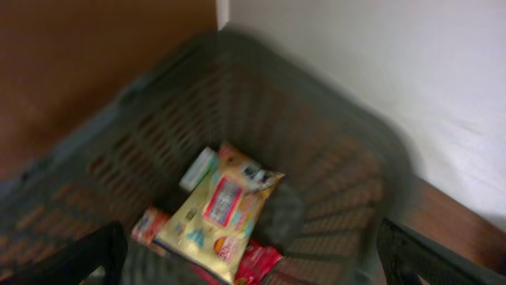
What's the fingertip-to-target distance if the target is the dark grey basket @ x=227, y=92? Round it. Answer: Approx. 32cm.
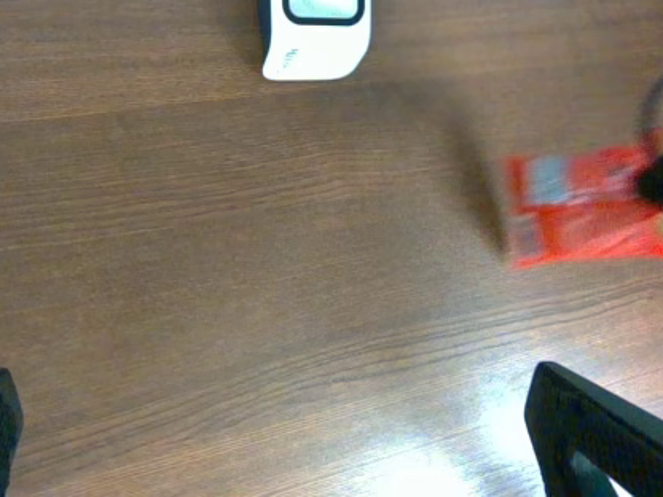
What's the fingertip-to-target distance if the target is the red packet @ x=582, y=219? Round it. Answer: Approx. 43cm.
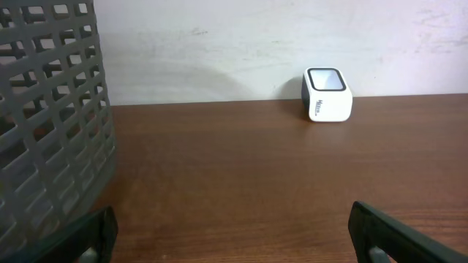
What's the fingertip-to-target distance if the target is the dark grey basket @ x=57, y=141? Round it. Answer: Approx. 22cm.
